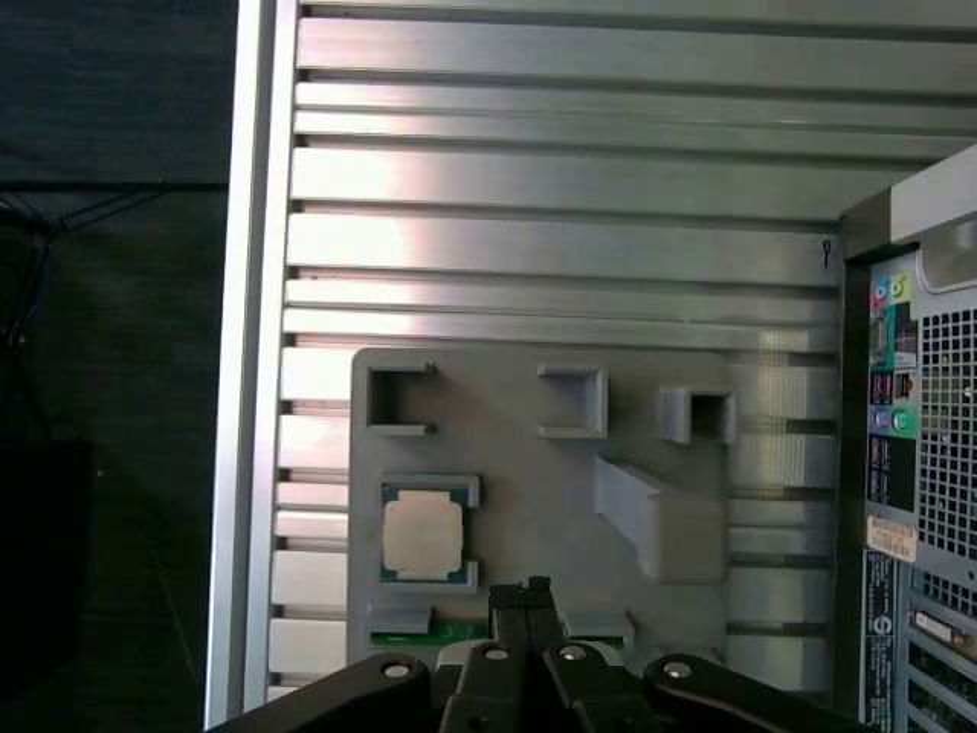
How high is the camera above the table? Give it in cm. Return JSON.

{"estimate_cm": 35.8}

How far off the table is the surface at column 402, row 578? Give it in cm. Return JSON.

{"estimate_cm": 2.0}

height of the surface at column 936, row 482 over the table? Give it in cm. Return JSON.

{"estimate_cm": 7.1}

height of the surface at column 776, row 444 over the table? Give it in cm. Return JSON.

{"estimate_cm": 0.0}

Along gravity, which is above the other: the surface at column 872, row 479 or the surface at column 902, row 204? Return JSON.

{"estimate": "surface at column 902, row 204"}

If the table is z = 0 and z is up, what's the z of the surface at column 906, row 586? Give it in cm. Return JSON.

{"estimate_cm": 2.4}

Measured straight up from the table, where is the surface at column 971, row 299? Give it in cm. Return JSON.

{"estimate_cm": 8.9}

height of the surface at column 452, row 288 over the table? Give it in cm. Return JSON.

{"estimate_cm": 0.0}

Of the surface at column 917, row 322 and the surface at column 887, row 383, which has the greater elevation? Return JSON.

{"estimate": "surface at column 917, row 322"}

